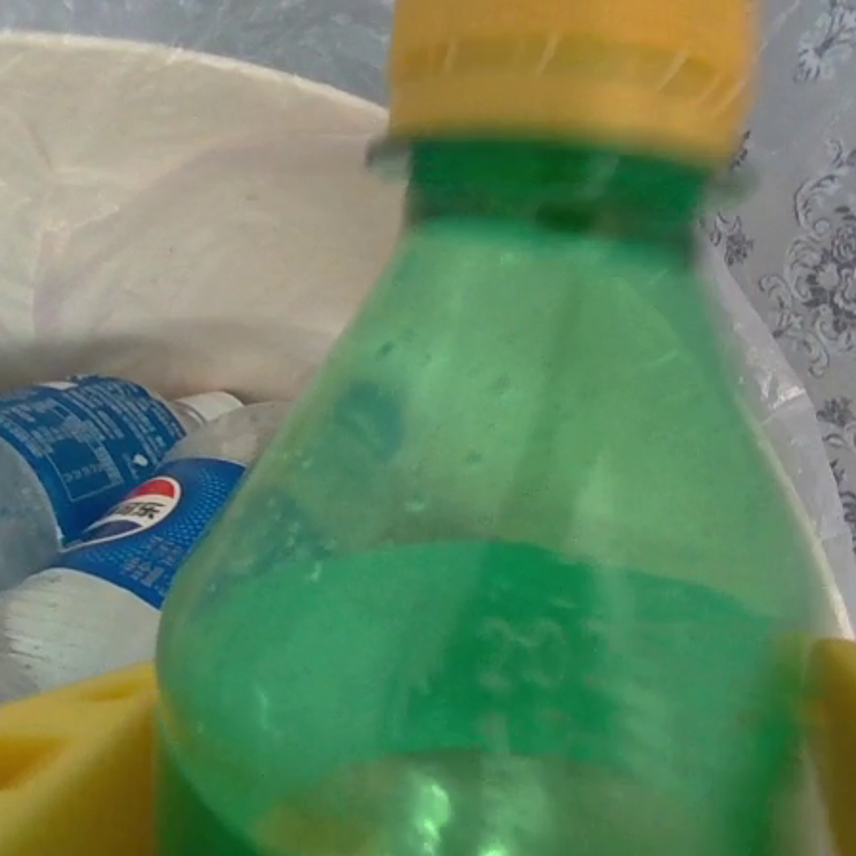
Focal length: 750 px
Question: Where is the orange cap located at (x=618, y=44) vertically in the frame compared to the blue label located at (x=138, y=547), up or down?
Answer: up

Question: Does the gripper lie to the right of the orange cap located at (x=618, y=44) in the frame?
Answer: no

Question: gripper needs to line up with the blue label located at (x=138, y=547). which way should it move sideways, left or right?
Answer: left

